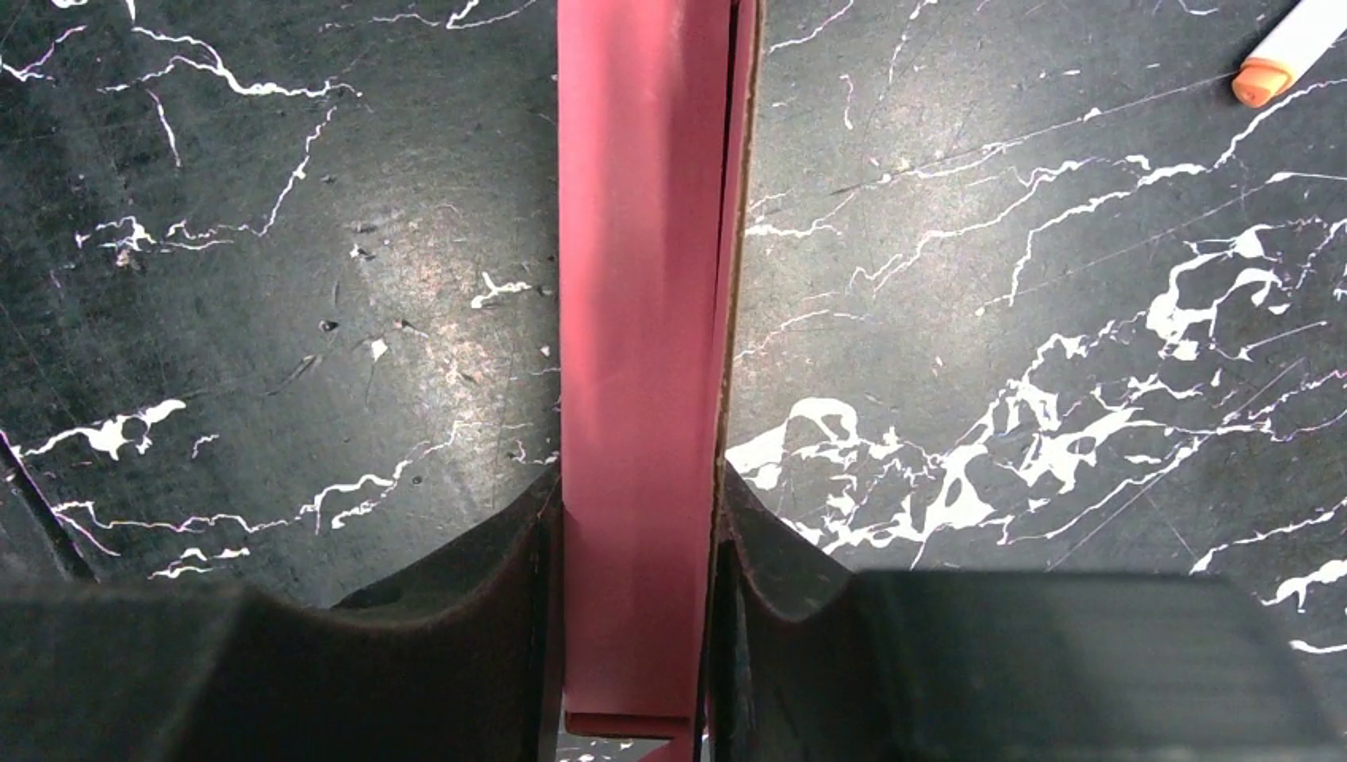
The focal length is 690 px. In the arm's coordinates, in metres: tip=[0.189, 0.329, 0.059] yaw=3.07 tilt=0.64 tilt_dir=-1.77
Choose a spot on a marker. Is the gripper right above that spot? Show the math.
Marker: at (1289, 51)
Spot straight below the gripper: (638, 469)
Offset right in the image ≈ 0.170 m
Offset up in the image ≈ 0.094 m
Image right, in the arm's axes = (cos(yaw), sin(yaw)) = (cos(3.07), sin(3.07)) = (-0.997, 0.072)
Image up, in the arm's axes = (-sin(yaw), cos(yaw)) = (-0.072, -0.997)
Move = offset right * image right + offset up * image up = 0.170 * (-0.997, 0.072) + 0.094 * (-0.072, -0.997) = (-0.176, -0.081) m
Target = tip + move = (0.189, 0.329) + (-0.176, -0.081) = (0.013, 0.248) m
Length of the move = sqrt((-0.176)^2 + (-0.081)^2) = 0.194 m
Lined up (within 0.02 m)? 0.194 >= 0.02, so no
